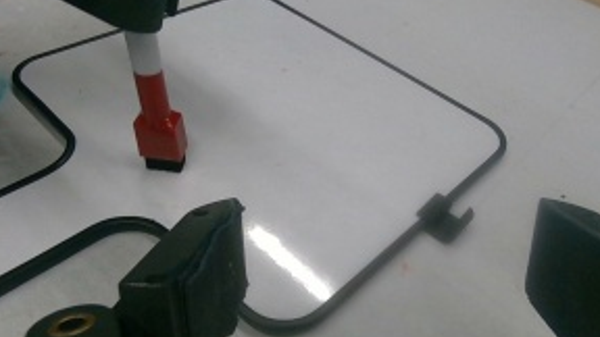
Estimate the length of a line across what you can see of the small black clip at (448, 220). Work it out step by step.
Real span ≈ 1.8 cm
Endpoints: (429, 201), (460, 232)
Span in pixels = √((460 - 429)² + (232 - 201)²) = 44 px
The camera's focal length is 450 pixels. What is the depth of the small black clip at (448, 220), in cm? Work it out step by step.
Depth = focal length · real span / span in pixels = 450 · 1.8 / 44 = 18.4 cm
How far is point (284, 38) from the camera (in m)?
0.268
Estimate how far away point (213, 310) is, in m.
0.078
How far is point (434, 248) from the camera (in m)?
0.184
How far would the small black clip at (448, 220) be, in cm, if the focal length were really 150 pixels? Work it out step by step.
Depth = focal length · real span / span in pixels = 150 · 1.8 / 44 = 6.1 cm
